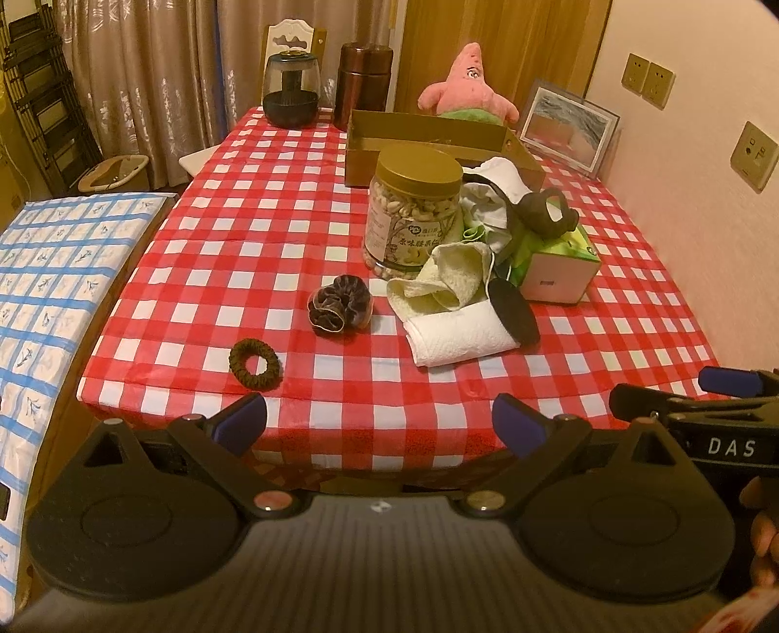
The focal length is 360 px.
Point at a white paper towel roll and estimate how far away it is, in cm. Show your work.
Location: (469, 332)
Opposite edges: (455, 311), (466, 359)
Span in pixels = √((466 − 455)² + (359 − 311)²) = 49 px
Physical span ≈ 4.9 cm
Distance from the camera = focal length × physical span / span in pixels = 360 × 4.9 / 49 = 36.0 cm
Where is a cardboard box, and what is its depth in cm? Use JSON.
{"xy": [472, 141], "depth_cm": 69.7}
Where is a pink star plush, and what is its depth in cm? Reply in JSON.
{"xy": [463, 93], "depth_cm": 64.6}
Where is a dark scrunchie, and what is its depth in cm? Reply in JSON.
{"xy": [247, 348], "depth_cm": 32.6}
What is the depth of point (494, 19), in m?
0.611
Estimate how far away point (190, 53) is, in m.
1.231
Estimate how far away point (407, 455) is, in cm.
29.8
